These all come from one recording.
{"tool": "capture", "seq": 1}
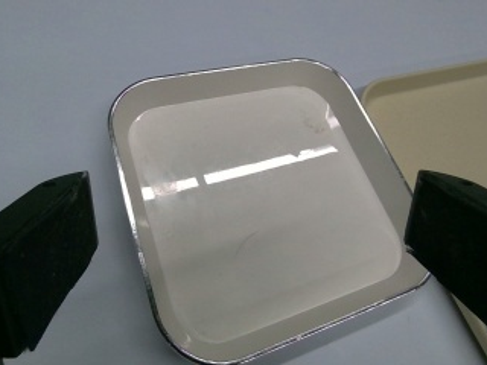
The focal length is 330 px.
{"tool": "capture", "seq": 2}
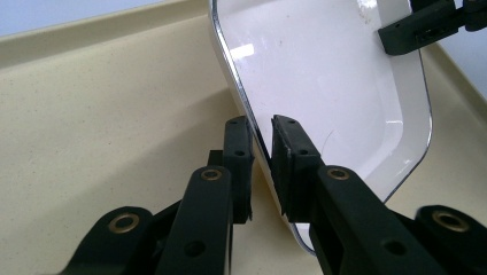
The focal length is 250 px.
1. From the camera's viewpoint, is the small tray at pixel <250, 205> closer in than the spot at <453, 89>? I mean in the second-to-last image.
Yes
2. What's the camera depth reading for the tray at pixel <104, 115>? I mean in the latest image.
12.7 cm
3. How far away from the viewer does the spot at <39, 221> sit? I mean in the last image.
10.3 cm
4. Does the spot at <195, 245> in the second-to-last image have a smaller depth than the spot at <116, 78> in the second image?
No
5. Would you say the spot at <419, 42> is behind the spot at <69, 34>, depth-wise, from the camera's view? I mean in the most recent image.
Yes
